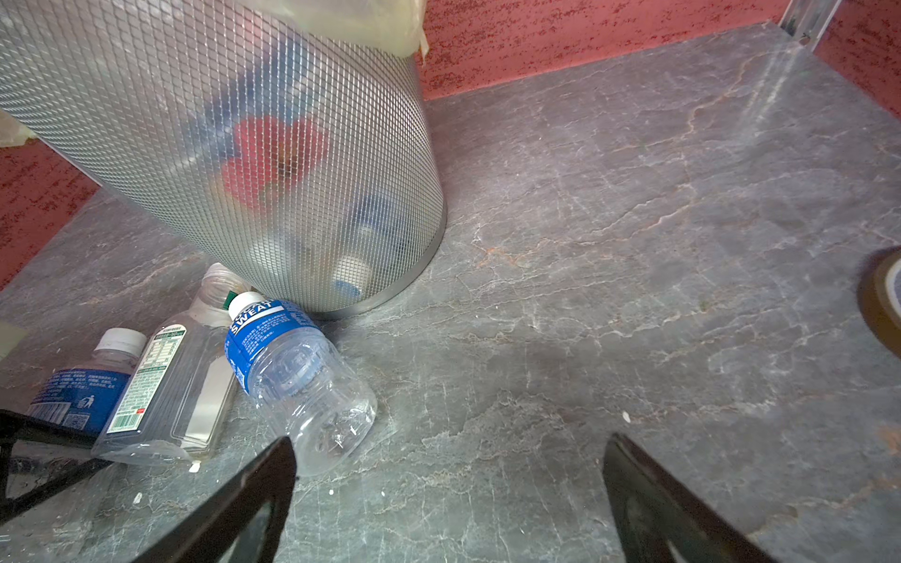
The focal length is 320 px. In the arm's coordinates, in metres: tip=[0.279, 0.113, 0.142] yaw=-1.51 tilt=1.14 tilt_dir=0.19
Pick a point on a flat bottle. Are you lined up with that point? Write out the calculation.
Flat bottle: at (179, 381)
Spot straight below the gripper: (501, 495)
Error right in the picture ~ -0.229 m
Error up in the picture ~ 0.070 m
Picture right, in the arm's axes = (cos(yaw), sin(yaw)) = (cos(-1.51), sin(-1.51)) = (0.061, -0.998)
Picture up, in the arm's axes = (-sin(yaw), cos(yaw)) = (0.998, 0.061)
Move = error right * picture right + error up * picture up = -0.229 * (0.061, -0.998) + 0.070 * (0.998, 0.061) = (0.056, 0.233) m
New position = tip + move = (0.279, 0.113) + (0.056, 0.233) = (0.335, 0.346) m
Distance to move = sqrt(0.056**2 + 0.233**2) = 0.240 m
Lined up (within 0.02 m)? 0.240 >= 0.02, so no
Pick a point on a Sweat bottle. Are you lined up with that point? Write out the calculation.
Sweat bottle: at (296, 376)
Spot straight below the gripper: (501, 495)
Error right in the picture ~ -0.119 m
Error up in the picture ~ 0.060 m
Picture right, in the arm's axes = (cos(yaw), sin(yaw)) = (cos(-1.51), sin(-1.51)) = (0.061, -0.998)
Picture up, in the arm's axes = (-sin(yaw), cos(yaw)) = (0.998, 0.061)
Move = error right * picture right + error up * picture up = -0.119 * (0.061, -0.998) + 0.060 * (0.998, 0.061) = (0.053, 0.122) m
New position = tip + move = (0.279, 0.113) + (0.053, 0.122) = (0.332, 0.235) m
Distance to move = sqrt(0.053**2 + 0.122**2) = 0.133 m
Lined up (within 0.02 m)? 0.133 >= 0.02, so no
